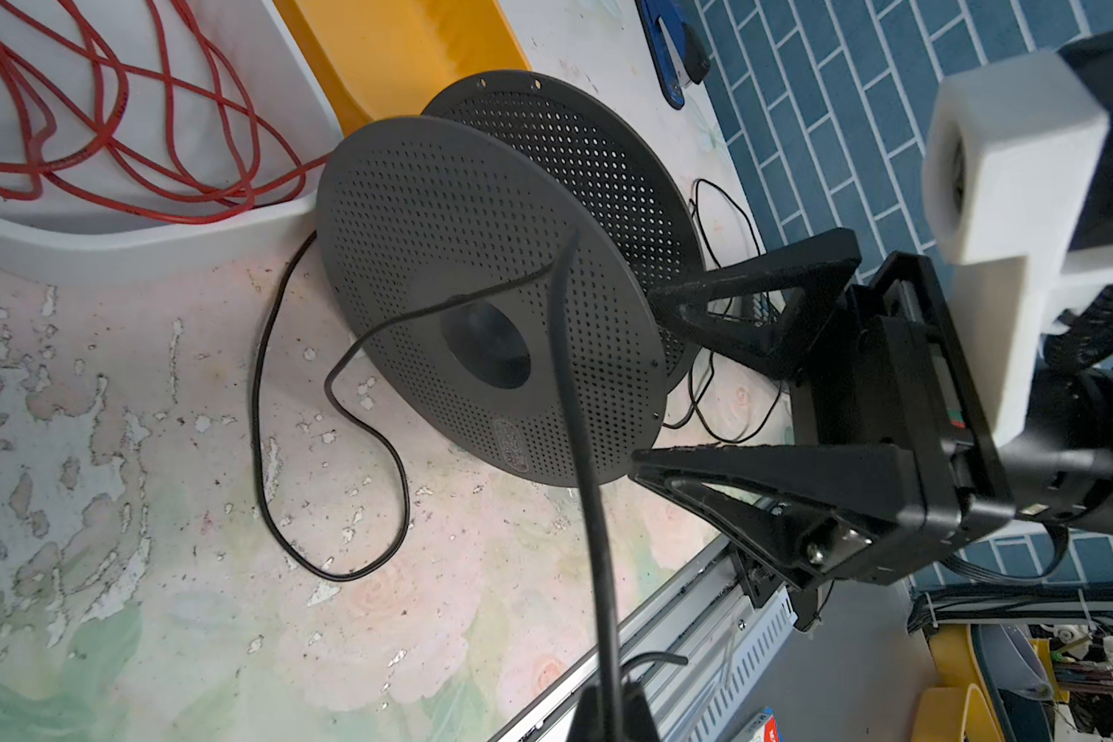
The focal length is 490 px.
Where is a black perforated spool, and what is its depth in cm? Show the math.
Position in the image: (541, 115)
Opposite edges: (473, 76), (701, 258)
Apparent span = √((701 - 473)² + (258 - 76)²) = 292 px
True span ≈ 13.6 cm
Distance from the camera = focal length · true span / apparent span = 490 · 13.6 / 292 = 22.8 cm
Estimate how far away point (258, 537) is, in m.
0.259
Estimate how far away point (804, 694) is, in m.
0.543
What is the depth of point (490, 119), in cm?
24.1
